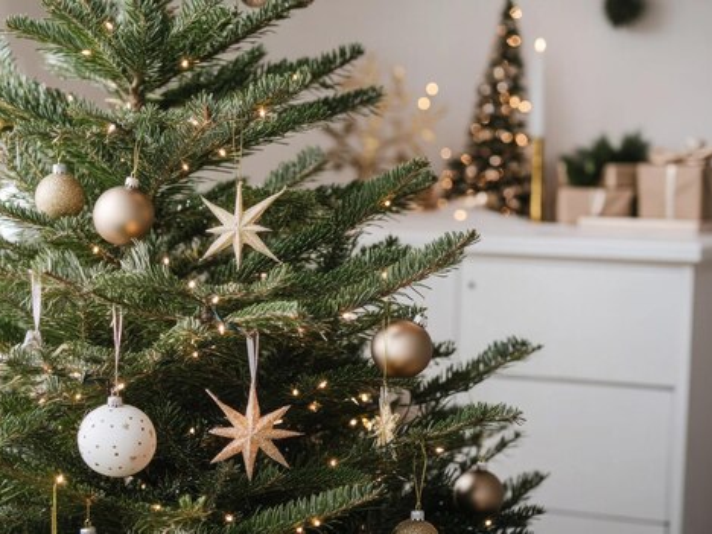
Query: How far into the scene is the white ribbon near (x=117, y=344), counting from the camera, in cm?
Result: ~193.4 cm
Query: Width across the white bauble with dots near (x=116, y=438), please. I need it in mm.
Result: ~79 mm
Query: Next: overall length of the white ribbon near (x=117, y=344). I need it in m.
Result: ~0.093 m
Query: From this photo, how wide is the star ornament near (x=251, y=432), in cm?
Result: ~9.0 cm
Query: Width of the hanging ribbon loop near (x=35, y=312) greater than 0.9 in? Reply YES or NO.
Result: NO
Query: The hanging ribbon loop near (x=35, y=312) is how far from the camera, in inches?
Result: ~76.6 in
